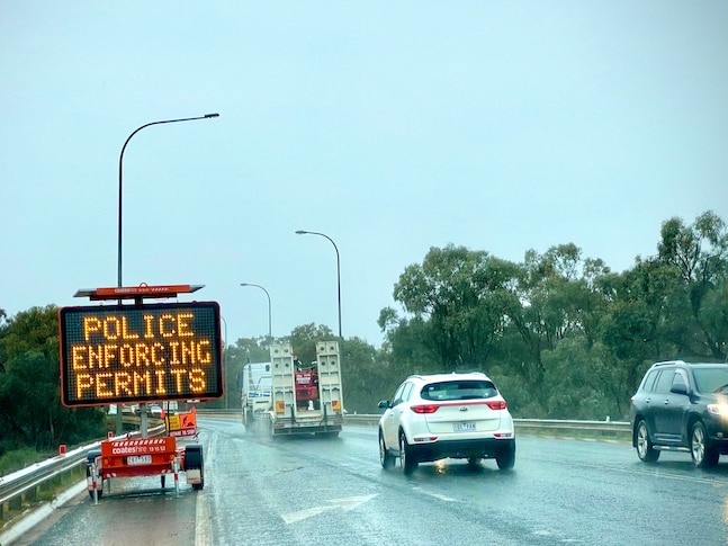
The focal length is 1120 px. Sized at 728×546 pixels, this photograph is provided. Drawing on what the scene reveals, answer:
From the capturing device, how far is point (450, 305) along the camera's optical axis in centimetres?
7948

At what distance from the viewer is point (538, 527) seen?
12.1 meters

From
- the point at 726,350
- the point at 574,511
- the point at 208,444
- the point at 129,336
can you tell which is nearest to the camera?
the point at 574,511

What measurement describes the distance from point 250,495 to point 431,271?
62.7 metres

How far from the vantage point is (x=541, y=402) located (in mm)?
78838

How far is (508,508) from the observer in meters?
14.1

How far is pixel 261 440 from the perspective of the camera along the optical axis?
43.6 meters

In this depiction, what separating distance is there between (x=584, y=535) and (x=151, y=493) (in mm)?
10498

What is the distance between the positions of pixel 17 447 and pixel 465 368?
100ft

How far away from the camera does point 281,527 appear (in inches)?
519

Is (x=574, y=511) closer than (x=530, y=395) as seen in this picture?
Yes

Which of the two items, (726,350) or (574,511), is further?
(726,350)

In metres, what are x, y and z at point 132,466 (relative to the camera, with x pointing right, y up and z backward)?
(-3.88, -3.24, -18.62)

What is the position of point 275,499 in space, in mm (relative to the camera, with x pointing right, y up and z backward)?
(-1342, -3414, -16852)

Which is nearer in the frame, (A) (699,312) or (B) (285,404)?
(B) (285,404)

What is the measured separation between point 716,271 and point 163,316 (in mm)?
41463

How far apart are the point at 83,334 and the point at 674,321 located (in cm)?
4154

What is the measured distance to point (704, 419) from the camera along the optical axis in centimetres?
1871

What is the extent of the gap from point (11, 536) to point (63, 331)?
16.9 feet

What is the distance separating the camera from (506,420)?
780 inches

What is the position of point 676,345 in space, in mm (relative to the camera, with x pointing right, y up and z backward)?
(15525, -3578, -56220)

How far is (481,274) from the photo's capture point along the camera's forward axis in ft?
263

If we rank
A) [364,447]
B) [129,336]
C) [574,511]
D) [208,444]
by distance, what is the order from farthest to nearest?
[208,444], [364,447], [129,336], [574,511]
